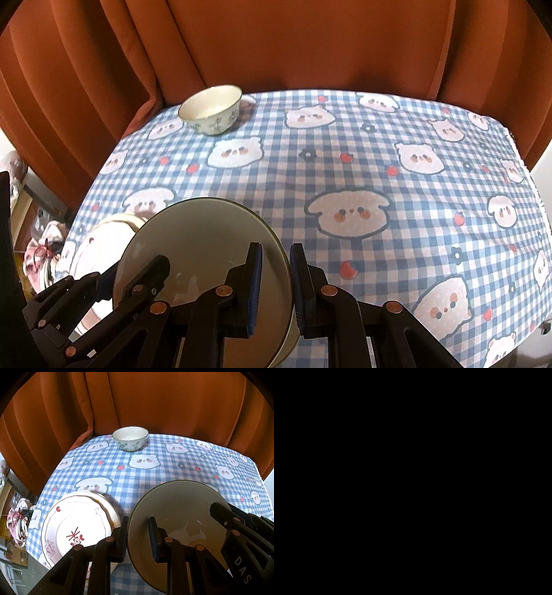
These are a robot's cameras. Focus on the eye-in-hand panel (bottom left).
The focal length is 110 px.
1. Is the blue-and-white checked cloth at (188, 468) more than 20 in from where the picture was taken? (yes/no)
No
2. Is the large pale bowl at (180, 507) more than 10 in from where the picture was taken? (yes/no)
No
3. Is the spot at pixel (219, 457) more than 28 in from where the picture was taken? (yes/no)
No
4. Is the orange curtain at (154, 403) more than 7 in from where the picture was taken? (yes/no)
Yes
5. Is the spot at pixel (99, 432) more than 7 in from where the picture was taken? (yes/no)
Yes
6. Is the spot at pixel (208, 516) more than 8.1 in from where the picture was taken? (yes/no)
No
